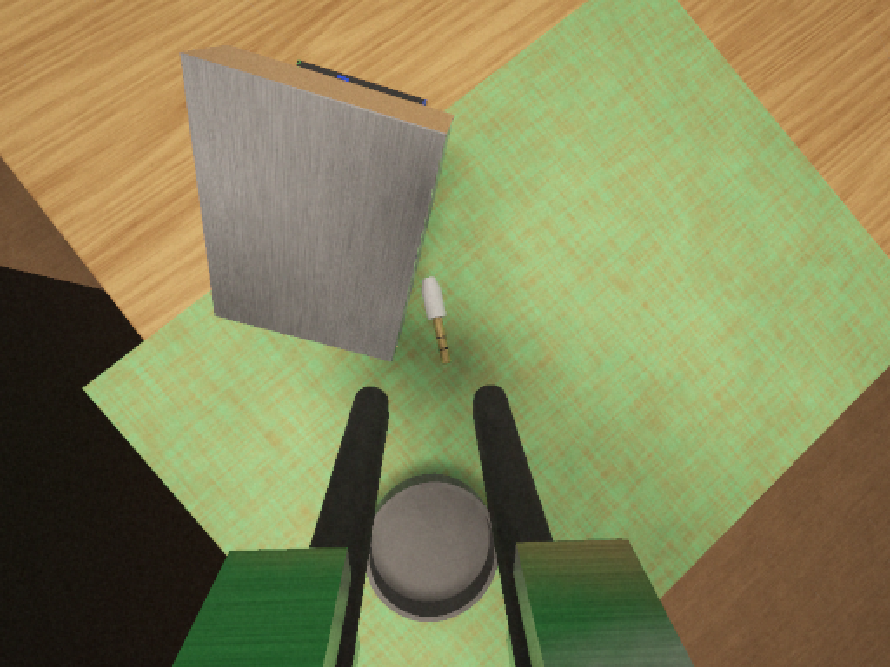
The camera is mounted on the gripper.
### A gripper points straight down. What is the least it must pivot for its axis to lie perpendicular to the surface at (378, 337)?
About 44 deg

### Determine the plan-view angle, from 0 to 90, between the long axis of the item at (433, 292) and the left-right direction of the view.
About 78 deg

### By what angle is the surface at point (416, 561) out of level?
About 0 deg

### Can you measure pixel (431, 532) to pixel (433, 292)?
About 0.150m

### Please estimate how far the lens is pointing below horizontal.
About 84 deg

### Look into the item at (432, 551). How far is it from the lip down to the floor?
About 0.015m

